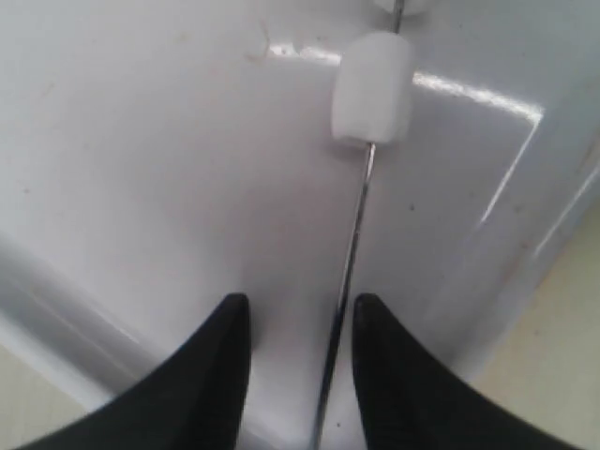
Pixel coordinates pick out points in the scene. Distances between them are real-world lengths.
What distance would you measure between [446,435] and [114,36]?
0.124 m

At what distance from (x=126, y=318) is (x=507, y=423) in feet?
0.309

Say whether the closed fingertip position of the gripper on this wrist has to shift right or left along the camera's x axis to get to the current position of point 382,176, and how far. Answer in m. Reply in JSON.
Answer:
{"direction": "right", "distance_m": 0.021}

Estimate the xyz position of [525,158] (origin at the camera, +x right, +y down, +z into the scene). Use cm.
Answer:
(5.9, -1.2, 12.1)

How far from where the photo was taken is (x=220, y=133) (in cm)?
12.5

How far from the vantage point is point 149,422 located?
6.3cm

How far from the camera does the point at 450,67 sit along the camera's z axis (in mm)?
123

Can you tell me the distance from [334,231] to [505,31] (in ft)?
0.227

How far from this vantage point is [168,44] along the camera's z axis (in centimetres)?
12.8

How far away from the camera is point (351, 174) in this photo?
0.403 feet

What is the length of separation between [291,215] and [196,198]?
26mm

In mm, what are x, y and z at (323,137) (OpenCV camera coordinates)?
(7, -18, 124)

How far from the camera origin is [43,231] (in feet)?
0.414

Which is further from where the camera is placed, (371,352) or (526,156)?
(526,156)

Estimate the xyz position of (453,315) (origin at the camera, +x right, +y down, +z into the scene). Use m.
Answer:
(0.040, 0.029, 0.119)

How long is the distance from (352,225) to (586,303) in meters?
0.063

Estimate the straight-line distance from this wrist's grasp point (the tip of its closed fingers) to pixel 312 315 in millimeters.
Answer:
4

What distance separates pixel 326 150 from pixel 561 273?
0.224ft

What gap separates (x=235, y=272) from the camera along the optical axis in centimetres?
12.3

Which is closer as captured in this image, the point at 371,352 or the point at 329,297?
the point at 371,352

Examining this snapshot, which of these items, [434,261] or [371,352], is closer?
[371,352]

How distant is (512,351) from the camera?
0.392 feet

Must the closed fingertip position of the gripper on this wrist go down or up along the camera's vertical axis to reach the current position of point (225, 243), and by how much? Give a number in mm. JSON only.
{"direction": "up", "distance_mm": 21}

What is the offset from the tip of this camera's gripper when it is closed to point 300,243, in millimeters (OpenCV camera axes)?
(-1, -21, 3)

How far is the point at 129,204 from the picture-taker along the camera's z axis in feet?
0.411
